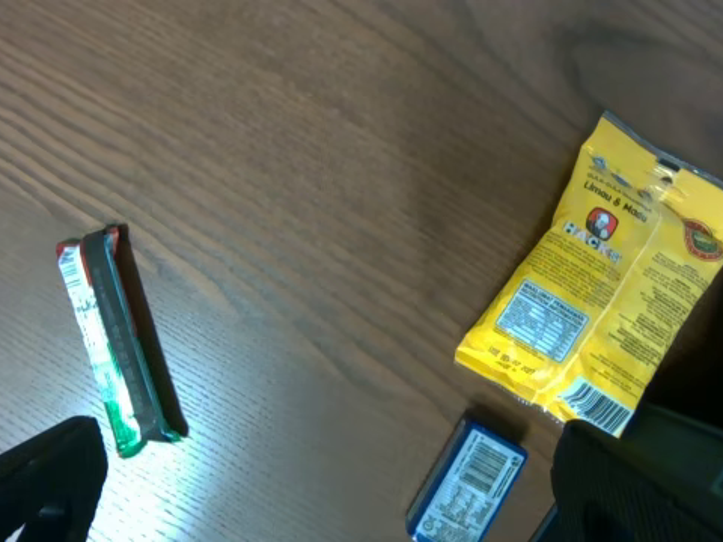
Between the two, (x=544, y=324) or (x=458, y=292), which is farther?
(x=458, y=292)

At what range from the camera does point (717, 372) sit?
322mm

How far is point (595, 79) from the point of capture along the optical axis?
0.32 meters

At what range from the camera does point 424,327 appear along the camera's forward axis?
1.011 ft

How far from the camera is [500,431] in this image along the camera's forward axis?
1.022 ft

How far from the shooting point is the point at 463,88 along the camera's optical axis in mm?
312

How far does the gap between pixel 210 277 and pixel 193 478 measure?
0.411 feet

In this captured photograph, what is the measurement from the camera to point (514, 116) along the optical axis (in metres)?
0.31

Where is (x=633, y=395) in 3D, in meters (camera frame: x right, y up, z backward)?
(0.155, -0.071, -0.290)

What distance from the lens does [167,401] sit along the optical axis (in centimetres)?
29.5

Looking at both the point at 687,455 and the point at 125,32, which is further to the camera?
the point at 125,32

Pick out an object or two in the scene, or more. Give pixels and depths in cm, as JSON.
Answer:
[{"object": "green-ended bar", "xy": [122, 339], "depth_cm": 27.6}, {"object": "yellow packet", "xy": [607, 279], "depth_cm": 28.7}]

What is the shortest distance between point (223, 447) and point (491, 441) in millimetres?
161

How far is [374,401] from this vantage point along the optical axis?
30.5 cm

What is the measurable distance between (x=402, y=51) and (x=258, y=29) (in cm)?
9.2

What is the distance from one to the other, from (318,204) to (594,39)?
0.20 m

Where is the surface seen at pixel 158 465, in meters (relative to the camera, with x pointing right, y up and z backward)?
(-0.126, -0.122, -0.295)
